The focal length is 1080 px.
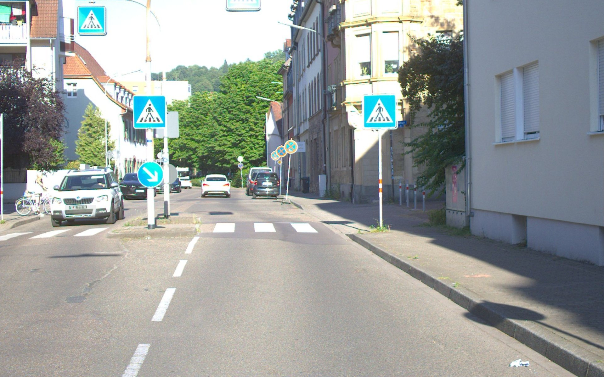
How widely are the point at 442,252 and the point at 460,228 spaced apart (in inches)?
243

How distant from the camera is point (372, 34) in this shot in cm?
4263

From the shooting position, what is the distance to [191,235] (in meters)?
24.3

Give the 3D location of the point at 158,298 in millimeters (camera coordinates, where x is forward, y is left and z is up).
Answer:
(12803, 1702, -1296)

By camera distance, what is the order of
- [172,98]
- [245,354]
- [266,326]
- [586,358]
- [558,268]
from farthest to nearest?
[172,98] → [558,268] → [266,326] → [245,354] → [586,358]

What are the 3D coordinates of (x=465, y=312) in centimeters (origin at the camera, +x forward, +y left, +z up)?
(1168, -177, -134)

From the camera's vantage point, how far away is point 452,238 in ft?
71.4

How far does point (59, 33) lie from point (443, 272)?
52836mm

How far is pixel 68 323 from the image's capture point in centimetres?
1058

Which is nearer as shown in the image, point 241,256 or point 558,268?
point 558,268

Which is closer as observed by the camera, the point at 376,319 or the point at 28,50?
the point at 376,319

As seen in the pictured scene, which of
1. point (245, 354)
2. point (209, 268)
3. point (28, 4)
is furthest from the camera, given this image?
point (28, 4)

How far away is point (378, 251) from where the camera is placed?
20.3m

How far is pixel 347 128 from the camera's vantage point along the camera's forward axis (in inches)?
2044

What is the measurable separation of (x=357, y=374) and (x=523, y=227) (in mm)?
11759

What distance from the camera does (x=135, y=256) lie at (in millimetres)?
19236

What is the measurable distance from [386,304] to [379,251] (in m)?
7.87

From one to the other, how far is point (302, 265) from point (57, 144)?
149ft

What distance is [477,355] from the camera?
29.0ft

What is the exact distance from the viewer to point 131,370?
8.04 metres

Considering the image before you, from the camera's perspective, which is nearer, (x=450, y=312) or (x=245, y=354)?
(x=245, y=354)

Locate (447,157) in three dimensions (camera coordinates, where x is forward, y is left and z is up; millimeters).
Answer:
(24954, -3359, 706)

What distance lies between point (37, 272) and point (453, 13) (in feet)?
94.9
